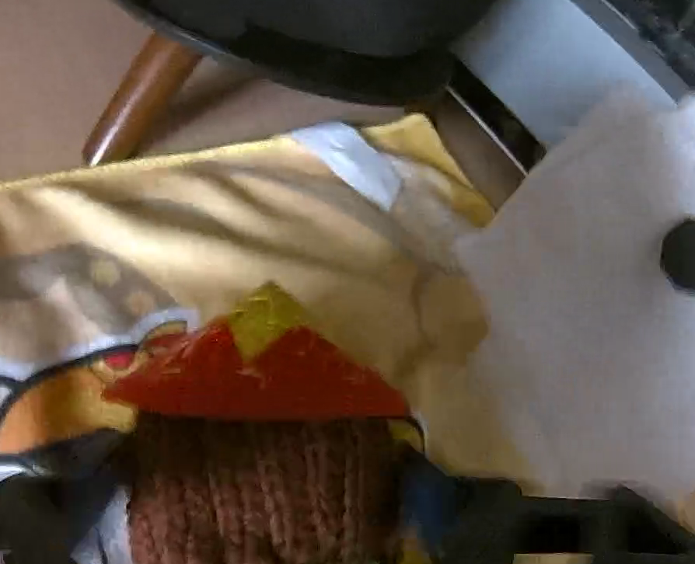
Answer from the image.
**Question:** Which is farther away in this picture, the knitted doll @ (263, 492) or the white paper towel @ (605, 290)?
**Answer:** The white paper towel.

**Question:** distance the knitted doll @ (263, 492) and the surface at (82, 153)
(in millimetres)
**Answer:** ~168 mm.

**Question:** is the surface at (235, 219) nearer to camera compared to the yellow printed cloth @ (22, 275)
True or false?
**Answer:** False.

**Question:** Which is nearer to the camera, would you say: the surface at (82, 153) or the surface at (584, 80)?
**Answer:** The surface at (82, 153).

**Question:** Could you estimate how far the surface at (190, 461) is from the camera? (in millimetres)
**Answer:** ~114 mm.

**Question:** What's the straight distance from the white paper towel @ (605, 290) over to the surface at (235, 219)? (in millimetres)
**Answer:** ~143 mm.

